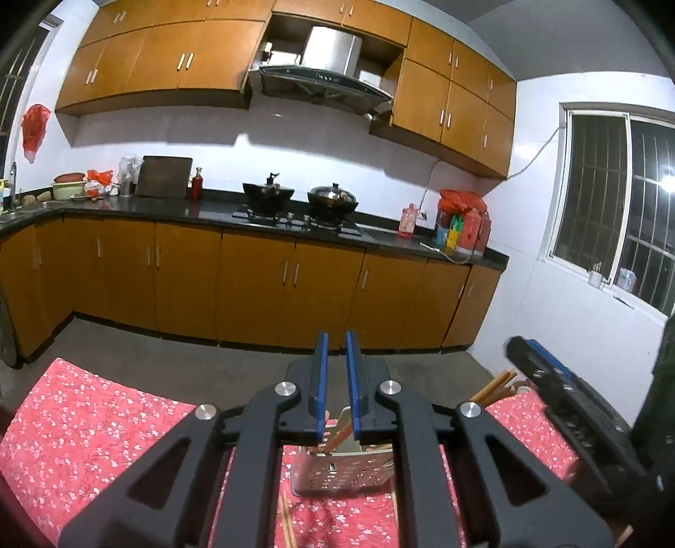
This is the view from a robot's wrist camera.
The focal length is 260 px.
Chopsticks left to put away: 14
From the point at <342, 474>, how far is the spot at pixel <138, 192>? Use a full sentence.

The actual distance between the point at <342, 474> and the spot at pixel <138, 192> is close to 2.01m.

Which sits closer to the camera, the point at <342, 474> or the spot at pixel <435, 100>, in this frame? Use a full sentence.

Between the point at <342, 474> and the spot at pixel <435, 100>, the one more in the foreground is the point at <342, 474>.

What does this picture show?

A gripper with blue-edged jaws is over a table with a red and white patterned cloth, a slotted basket and some sticks, in a kitchen with brown cabinets and two dark pots on the stove.

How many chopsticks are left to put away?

14 chopsticks

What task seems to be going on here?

Sorting sticks into a basket

